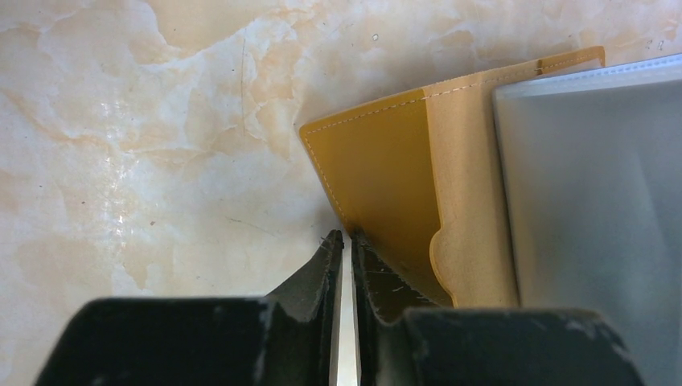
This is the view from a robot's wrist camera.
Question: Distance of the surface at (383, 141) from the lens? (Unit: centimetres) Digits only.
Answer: 13.9

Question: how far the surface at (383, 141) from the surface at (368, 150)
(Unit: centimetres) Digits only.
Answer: 0.7

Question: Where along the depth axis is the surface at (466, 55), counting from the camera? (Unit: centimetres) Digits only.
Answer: 14.7

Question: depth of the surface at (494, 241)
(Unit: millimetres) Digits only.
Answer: 156

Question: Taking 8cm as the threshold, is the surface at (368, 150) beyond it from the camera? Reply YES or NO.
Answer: YES

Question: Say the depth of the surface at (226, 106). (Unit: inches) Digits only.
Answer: 5.2

